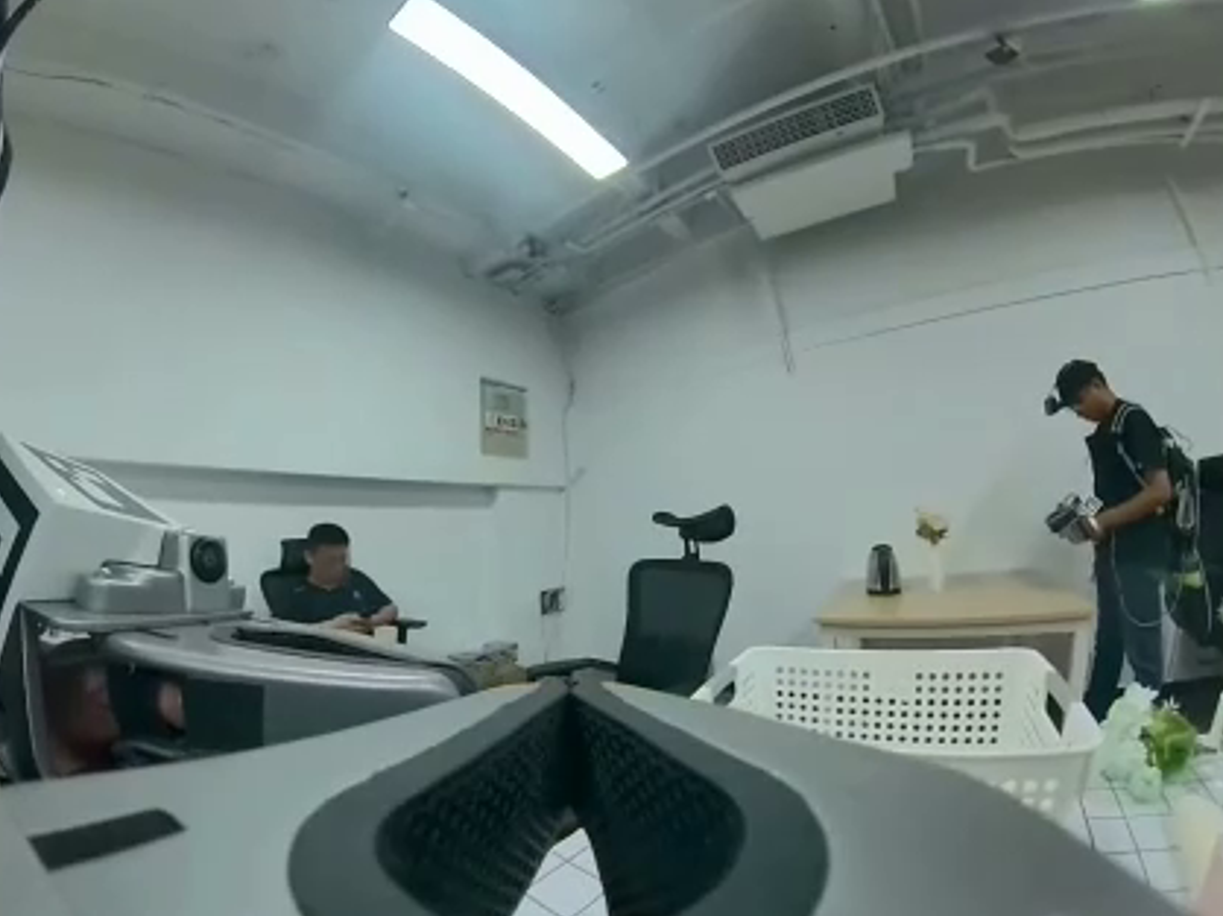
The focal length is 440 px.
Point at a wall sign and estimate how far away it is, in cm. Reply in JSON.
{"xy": [507, 417], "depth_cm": 336.3}
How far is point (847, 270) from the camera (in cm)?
233.8
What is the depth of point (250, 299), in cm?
199.6
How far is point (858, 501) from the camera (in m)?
2.290
